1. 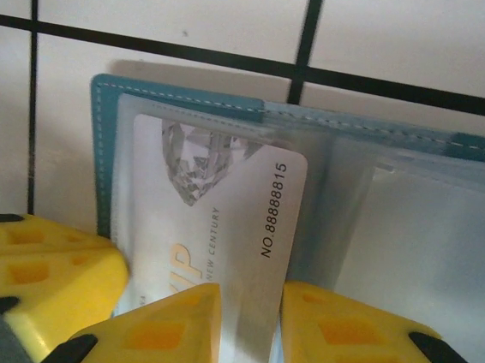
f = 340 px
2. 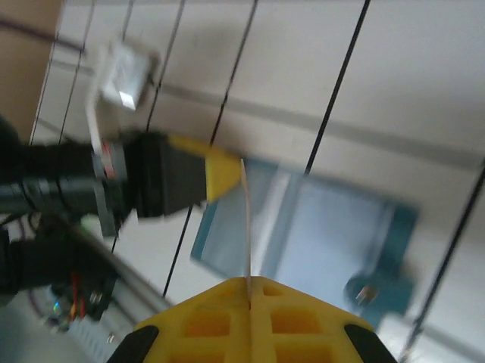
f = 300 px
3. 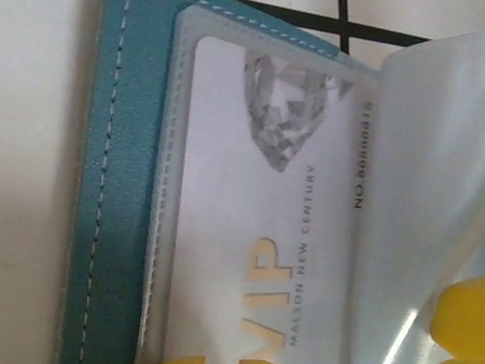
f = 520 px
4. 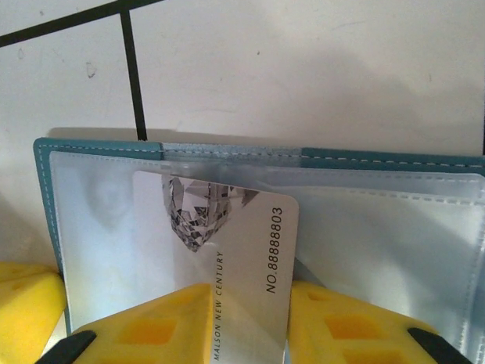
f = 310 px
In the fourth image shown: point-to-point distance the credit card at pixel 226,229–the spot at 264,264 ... 14 millimeters.
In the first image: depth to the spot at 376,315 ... 70 millimeters.
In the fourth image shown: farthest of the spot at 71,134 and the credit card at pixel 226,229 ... The spot at 71,134.
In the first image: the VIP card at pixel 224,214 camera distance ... 89 millimeters.
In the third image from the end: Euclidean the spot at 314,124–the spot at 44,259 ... 339 millimeters.
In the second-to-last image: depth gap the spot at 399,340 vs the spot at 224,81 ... 37 millimeters.
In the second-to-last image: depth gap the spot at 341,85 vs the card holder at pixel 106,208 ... 35 millimeters.
